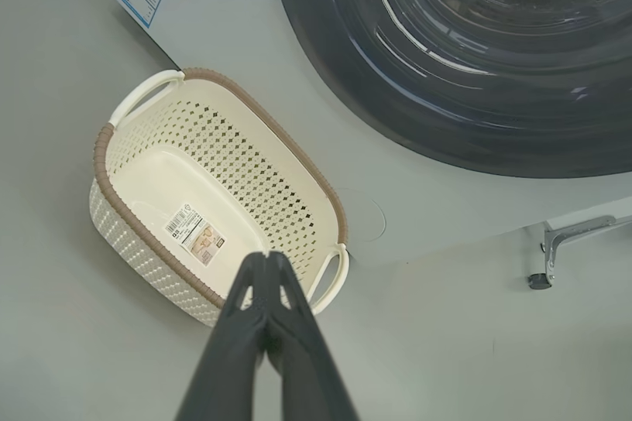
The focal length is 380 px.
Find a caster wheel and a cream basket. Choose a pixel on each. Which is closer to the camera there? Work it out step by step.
Caster wheel: pixel (537, 279), depth ≈ 111.0 cm
Cream basket: pixel (196, 152), depth ≈ 54.0 cm
Depths: 54.0 < 111.0
Closer: cream basket
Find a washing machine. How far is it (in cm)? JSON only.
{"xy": [506, 80], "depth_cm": 36.3}
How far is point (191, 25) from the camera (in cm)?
50.6
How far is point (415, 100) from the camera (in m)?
0.388
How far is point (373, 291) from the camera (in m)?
0.695
